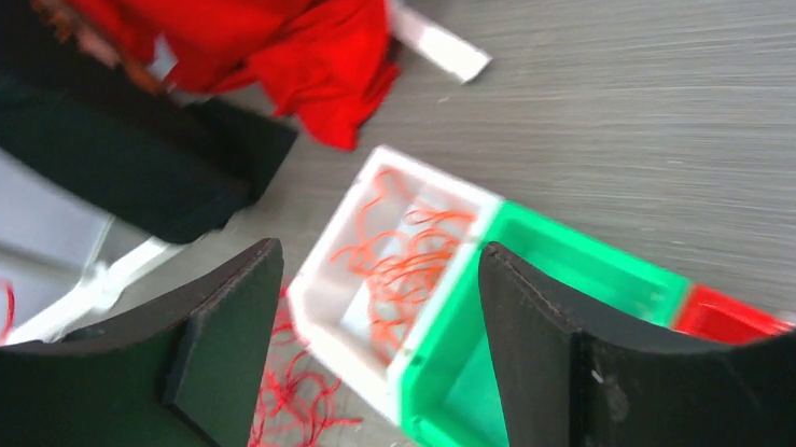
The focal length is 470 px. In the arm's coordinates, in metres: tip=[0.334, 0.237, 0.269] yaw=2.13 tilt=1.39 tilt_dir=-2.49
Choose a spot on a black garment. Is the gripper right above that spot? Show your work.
Black garment: at (171, 166)
Going straight down, the gripper lands at: (533, 360)
Offset right in the picture ≈ -0.220 m
Offset up in the picture ≈ 0.135 m
Picture right, in the arm's axes = (cos(yaw), sin(yaw)) = (cos(2.13), sin(2.13)) = (-0.531, 0.848)
Picture up, in the arm's axes = (-sin(yaw), cos(yaw)) = (-0.848, -0.531)
Move = offset right × picture right + offset up × picture up = -0.220 × (-0.531, 0.848) + 0.135 × (-0.848, -0.531) = (0.002, -0.258) m
New position = tip + move = (0.334, 0.237) + (0.002, -0.258) = (0.336, -0.021) m
Distance to move = √(0.002² + (-0.258)²) = 0.258 m
Lined up (within 0.02 m)? 0.258 ≥ 0.02, so no
